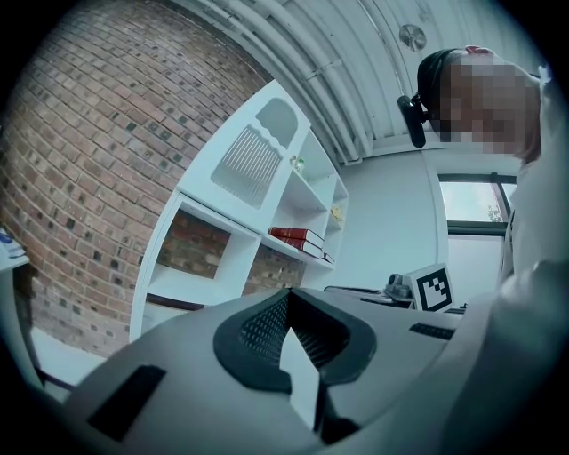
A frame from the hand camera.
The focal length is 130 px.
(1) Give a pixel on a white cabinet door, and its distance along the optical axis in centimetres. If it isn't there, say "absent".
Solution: (253, 155), 41 centimetres
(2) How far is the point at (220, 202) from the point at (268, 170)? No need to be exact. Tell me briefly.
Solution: Best guess: 22 centimetres.
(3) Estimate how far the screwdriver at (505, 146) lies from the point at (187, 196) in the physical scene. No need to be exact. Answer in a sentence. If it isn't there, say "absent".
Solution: absent
